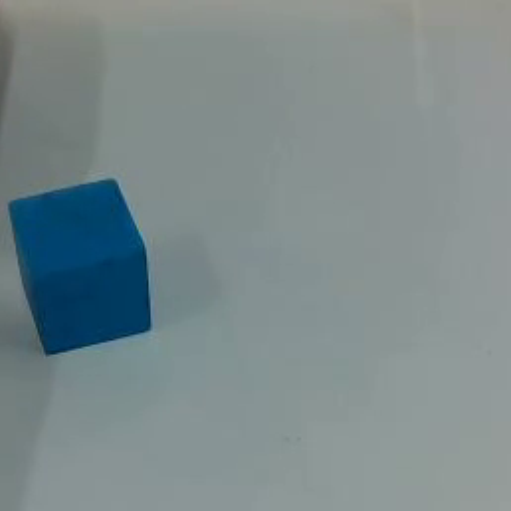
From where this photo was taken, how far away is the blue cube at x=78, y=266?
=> 0.491m
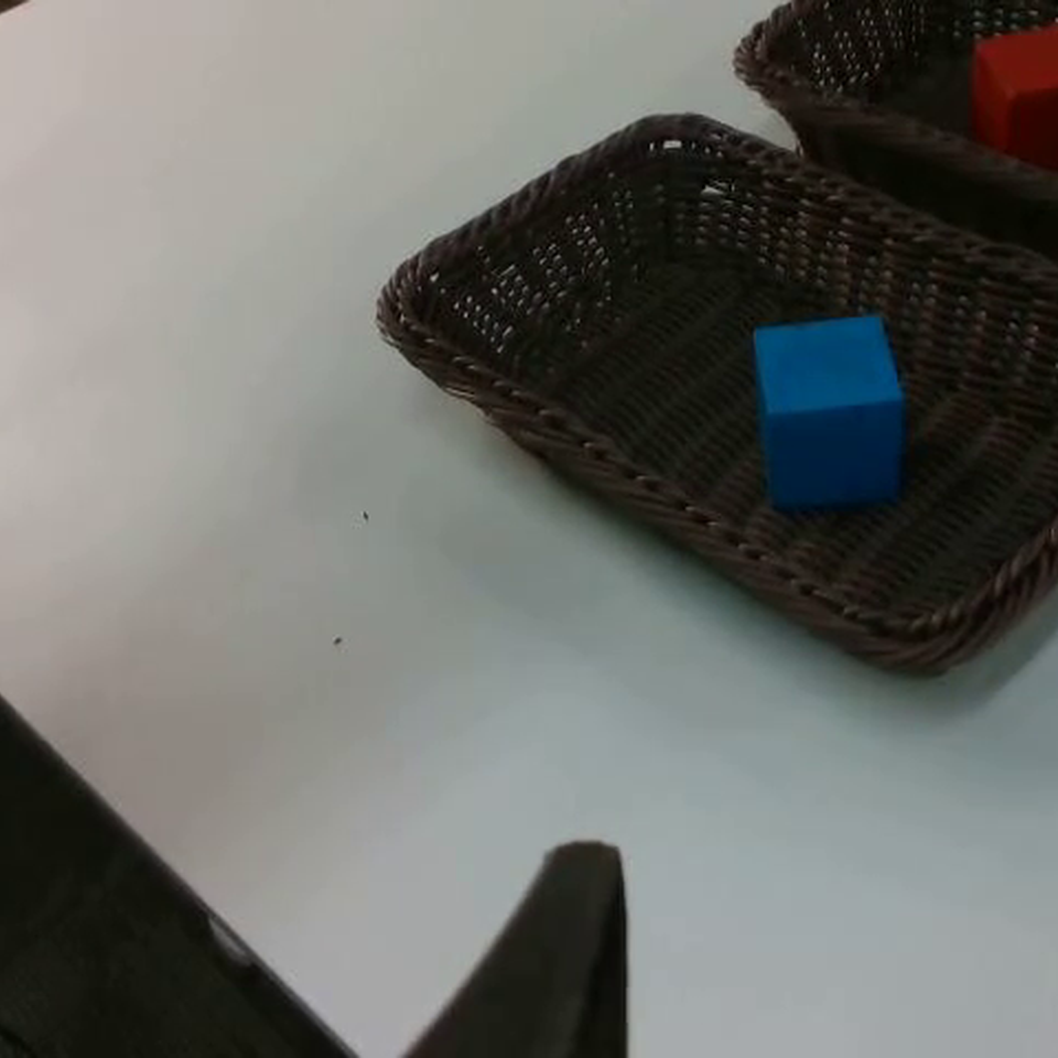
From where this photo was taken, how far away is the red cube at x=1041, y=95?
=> 0.598m
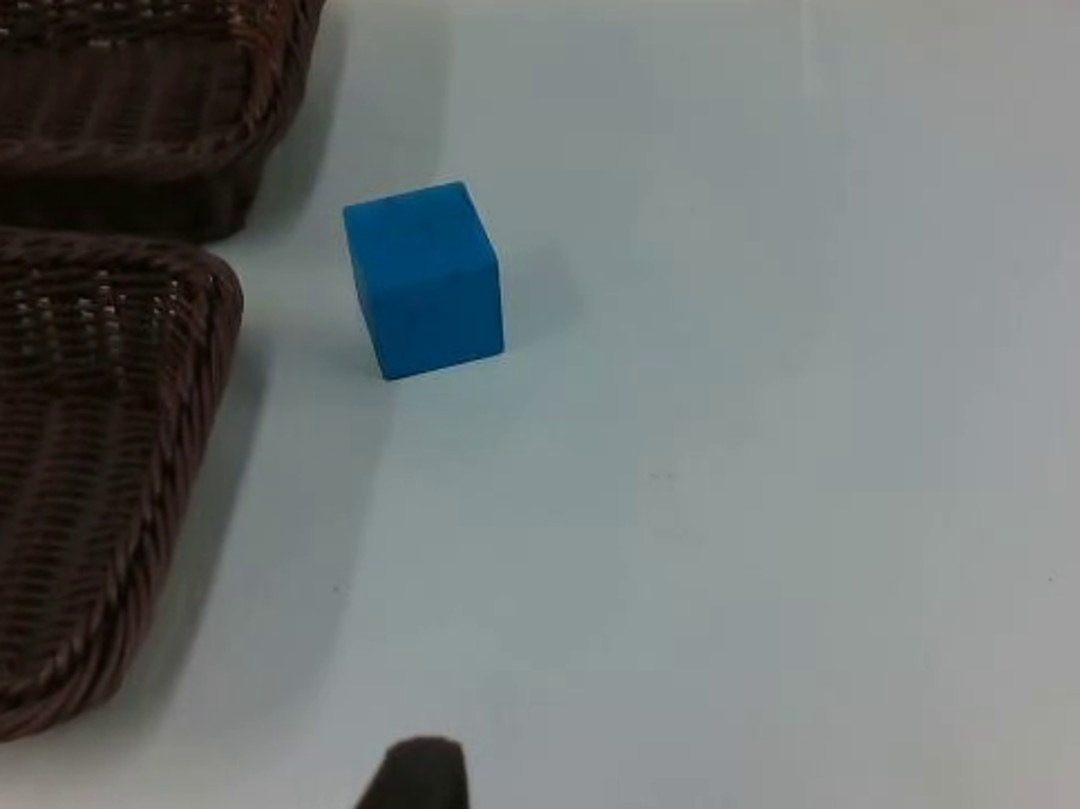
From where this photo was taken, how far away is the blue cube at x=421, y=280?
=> 0.491m
